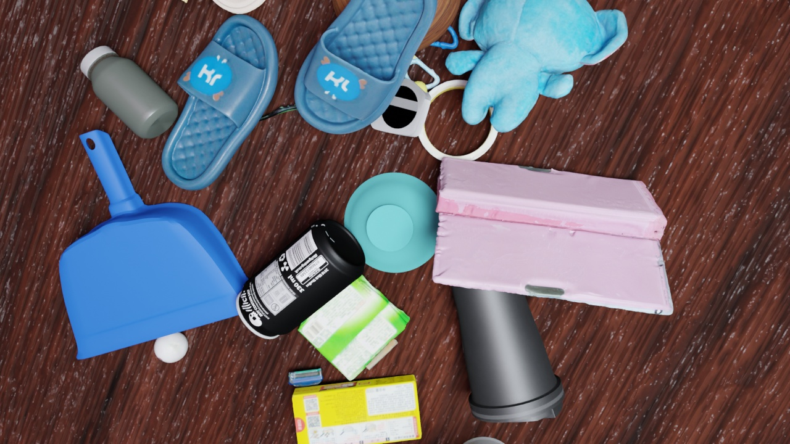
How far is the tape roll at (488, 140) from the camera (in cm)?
64.9
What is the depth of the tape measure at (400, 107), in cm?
64.4
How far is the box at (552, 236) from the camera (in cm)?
57.8
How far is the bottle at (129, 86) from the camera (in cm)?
66.7
